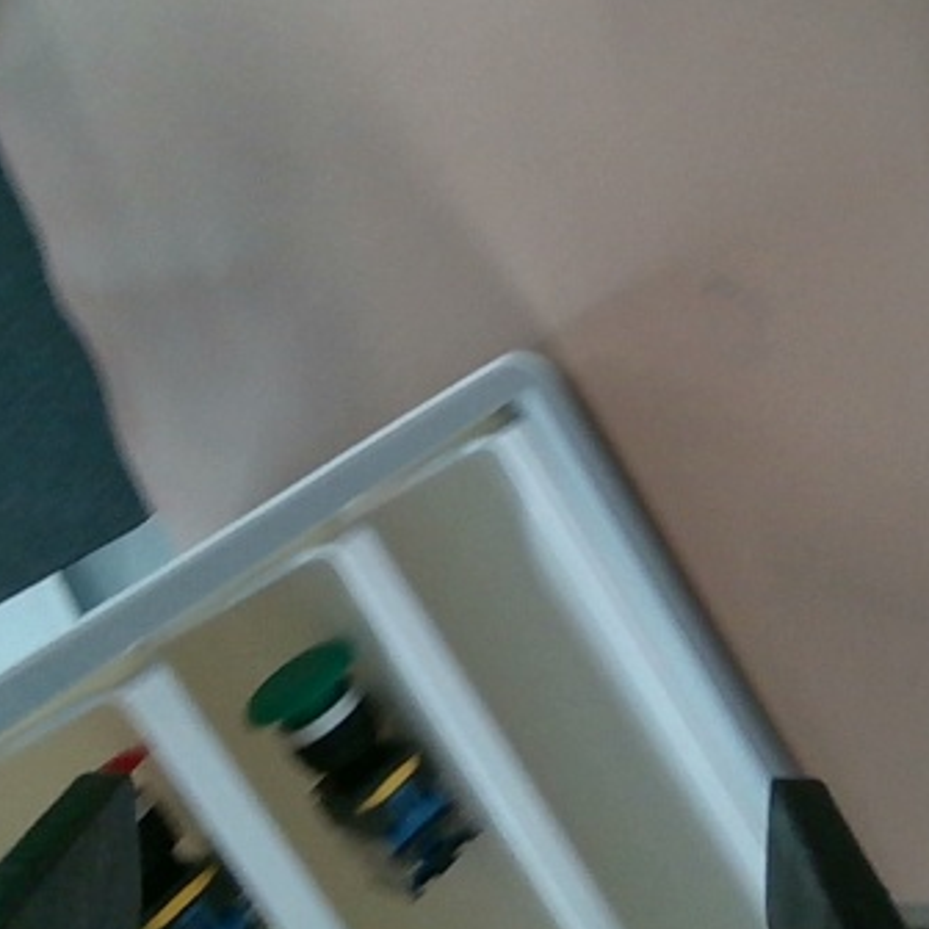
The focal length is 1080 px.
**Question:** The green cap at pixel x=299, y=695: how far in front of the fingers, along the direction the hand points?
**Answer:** 16.2 cm.

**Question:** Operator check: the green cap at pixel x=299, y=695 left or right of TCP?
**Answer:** Left.

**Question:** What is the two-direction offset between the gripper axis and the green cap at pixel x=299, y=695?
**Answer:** Left 5.8 cm, down 3.3 cm.

